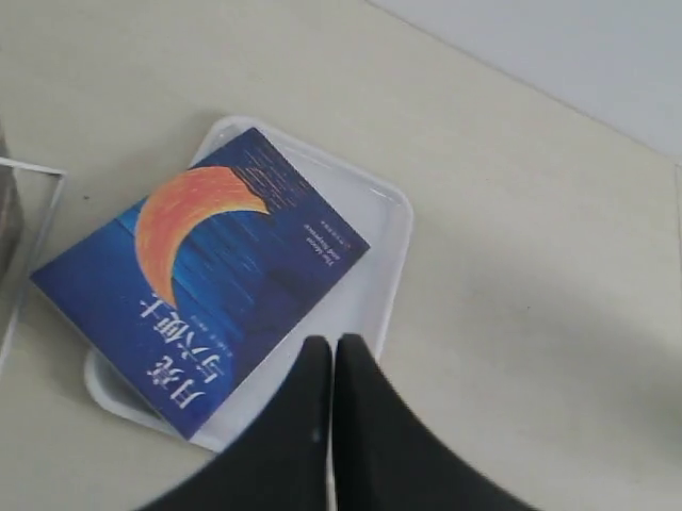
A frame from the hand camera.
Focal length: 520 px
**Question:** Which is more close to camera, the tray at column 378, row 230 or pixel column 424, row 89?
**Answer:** The tray at column 378, row 230.

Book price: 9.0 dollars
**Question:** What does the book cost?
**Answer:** The book costs 9.0 dollars.

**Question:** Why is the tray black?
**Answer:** It isn't; the tray is white

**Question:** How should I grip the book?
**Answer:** By its edges, keeping it closed

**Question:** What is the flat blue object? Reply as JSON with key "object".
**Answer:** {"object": "book"}

